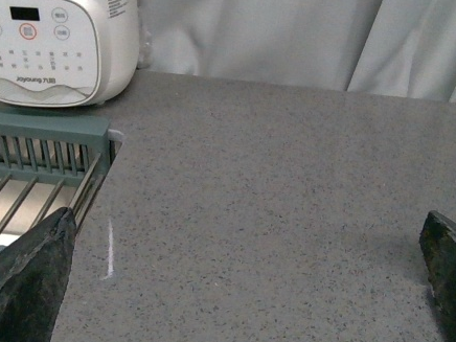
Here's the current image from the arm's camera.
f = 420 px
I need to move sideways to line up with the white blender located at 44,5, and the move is 18.1 centimetres left.
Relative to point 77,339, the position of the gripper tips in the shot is higher.
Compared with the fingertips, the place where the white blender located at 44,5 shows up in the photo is higher.
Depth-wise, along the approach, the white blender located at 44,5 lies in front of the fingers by 37.9 centimetres.
